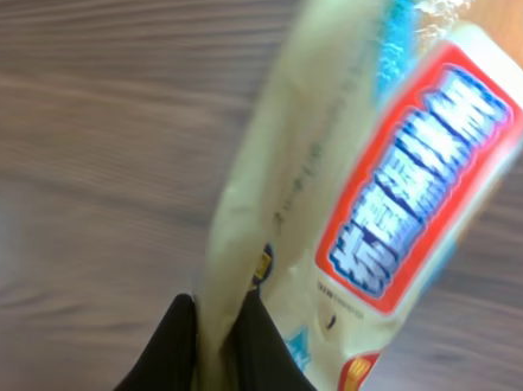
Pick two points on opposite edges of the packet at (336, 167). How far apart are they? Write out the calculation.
Real size ≈ 12.2 cm
Edge pixels: (247, 131), (469, 220)
Size in pixels = sqrt((469 - 247)^2 + (220 - 131)^2) = 239 px
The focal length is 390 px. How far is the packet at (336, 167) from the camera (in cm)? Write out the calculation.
Distance from the camera = focal length * real size / size in pixels = 390 * 12.2 / 239 = 19.9 cm
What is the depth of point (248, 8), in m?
0.21
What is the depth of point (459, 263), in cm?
19.9
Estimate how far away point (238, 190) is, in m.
0.23
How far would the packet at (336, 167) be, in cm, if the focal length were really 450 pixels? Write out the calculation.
Distance from the camera = focal length * real size / size in pixels = 450 * 12.2 / 239 = 23.0 cm
